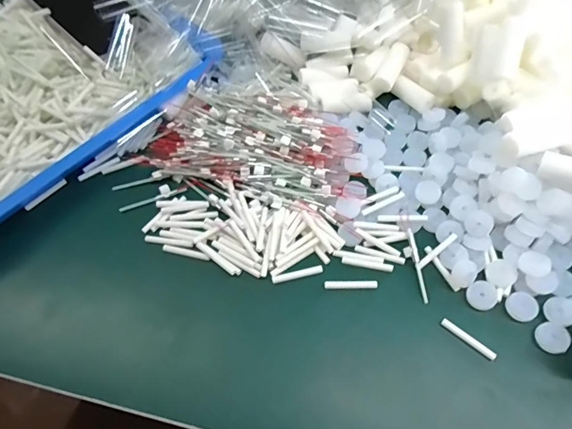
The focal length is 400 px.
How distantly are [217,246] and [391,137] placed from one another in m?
0.197

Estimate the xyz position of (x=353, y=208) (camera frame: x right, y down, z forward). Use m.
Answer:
(0.057, -0.005, 0.336)

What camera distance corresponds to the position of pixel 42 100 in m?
0.376

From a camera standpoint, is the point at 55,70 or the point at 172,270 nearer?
the point at 172,270

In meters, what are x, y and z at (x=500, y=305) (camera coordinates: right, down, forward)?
(0.161, 0.068, 0.298)

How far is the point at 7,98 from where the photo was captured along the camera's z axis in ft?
1.208

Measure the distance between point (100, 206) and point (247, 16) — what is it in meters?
0.245

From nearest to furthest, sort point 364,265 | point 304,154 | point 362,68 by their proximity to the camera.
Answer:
1. point 364,265
2. point 304,154
3. point 362,68

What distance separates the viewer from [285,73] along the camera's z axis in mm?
434

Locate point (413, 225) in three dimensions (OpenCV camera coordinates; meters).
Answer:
(0.107, 0.010, 0.333)

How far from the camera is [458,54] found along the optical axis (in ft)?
1.207

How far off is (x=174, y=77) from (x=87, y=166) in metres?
0.120

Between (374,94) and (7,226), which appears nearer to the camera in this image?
(7,226)

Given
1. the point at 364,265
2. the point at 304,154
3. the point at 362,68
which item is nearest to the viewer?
the point at 364,265

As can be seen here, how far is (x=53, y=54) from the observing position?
0.392m

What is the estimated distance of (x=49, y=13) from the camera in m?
0.406

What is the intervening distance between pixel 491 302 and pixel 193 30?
0.369 m

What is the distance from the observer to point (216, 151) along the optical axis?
352 millimetres

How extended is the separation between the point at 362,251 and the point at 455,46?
8.30 inches

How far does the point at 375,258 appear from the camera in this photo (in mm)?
321

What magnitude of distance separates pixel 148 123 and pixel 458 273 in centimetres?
30.9

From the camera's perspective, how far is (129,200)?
0.356 m
